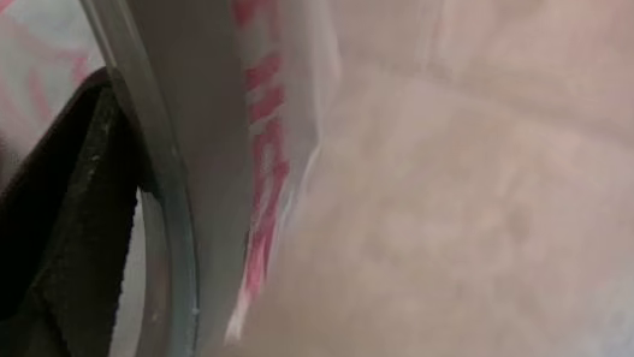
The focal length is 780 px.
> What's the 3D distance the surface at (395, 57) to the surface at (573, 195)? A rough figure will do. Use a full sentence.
Measured point to point, the surface at (395, 57) and the surface at (573, 195) are 150 millimeters apart.
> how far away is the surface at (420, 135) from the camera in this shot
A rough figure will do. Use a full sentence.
Seen from the camera, the surface at (420, 135) lies at a depth of 460 millimeters.
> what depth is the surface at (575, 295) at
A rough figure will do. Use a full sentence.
The distance between the camera and the surface at (575, 295) comes out to 529 millimeters.
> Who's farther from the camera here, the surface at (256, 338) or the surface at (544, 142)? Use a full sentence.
As for the surface at (256, 338) and the surface at (544, 142), the farther away is the surface at (256, 338).
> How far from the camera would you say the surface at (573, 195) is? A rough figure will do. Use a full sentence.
The surface at (573, 195) is at a depth of 479 millimeters.
